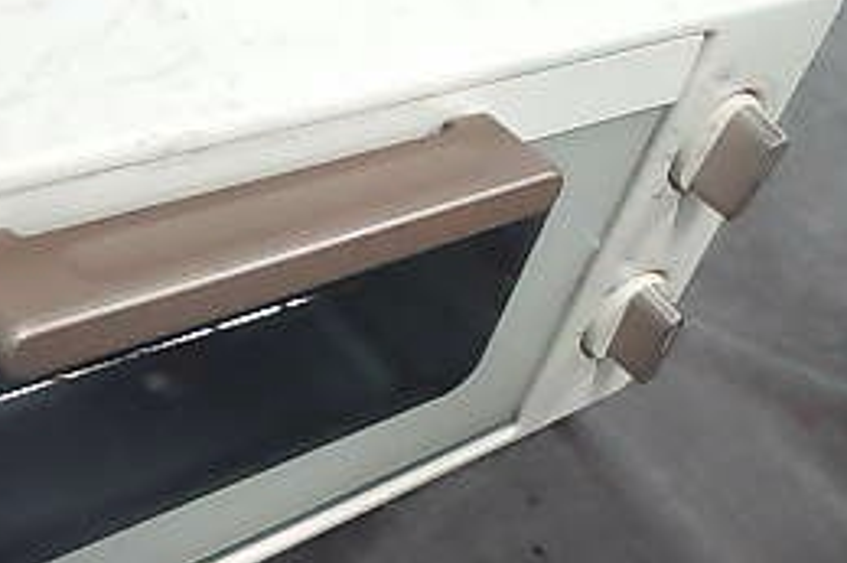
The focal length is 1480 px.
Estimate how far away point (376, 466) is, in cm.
46.8
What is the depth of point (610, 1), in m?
0.374
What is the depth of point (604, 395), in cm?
54.4
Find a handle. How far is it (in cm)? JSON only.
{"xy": [70, 297], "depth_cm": 25.5}
